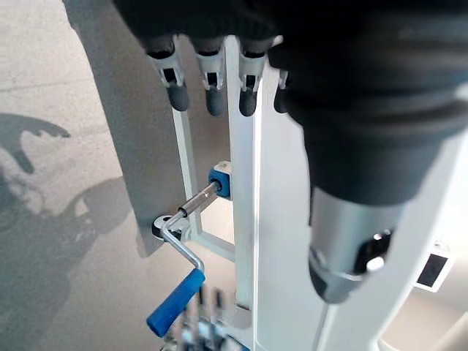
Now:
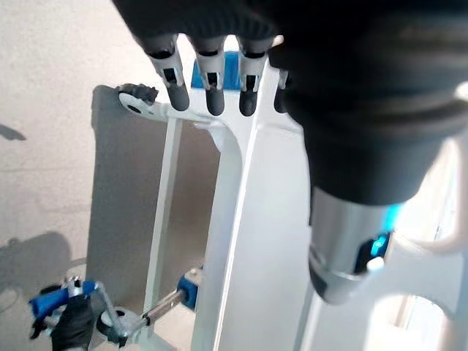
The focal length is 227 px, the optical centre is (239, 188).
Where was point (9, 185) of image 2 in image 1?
[11, 108]
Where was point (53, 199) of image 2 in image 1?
[62, 118]
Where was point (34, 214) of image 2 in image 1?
[50, 137]
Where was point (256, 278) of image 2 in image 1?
[290, 141]
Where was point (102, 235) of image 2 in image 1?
[128, 151]
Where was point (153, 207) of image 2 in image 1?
[170, 117]
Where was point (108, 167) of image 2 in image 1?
[105, 73]
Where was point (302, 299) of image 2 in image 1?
hidden
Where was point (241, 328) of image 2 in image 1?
[280, 199]
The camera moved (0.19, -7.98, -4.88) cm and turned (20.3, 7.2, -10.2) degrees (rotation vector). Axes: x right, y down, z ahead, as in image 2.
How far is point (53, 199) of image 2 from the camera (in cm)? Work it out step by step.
Same point in image 1: (62, 118)
Lens distortion: small
With the camera's turn undone = (62, 118) rotated by (-20.3, -7.2, 10.2) degrees = (36, 164)
Disparity in y = 164 - 199 = -35 px
Pixels from centre = 164 - 188 = -24 px
Depth = (focal length * move down - pixels from centre * move ahead) / disparity = (227 * (-7.98) - (-24) * (-4.88)) / (-35) = (-1811.46 - 117.12) / (-35) = -1928.58 / (-35) = 55.1 cm
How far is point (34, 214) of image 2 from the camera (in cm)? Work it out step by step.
Same point in image 1: (50, 137)
Lens distortion: small
With the camera's turn undone = (50, 137) rotated by (-20.3, -7.2, 10.2) degrees = (12, 179)
Disparity in y = 179 - 214 = -35 px
Pixels from centre = 179 - 188 = -9 px
Depth = (focal length * move down - pixels from centre * move ahead) / disparity = (227 * (-7.98) - (-9) * (-4.88)) / (-35) = (-1811.46 - 43.92) / (-35) = -1855.38 / (-35) = 53.0 cm
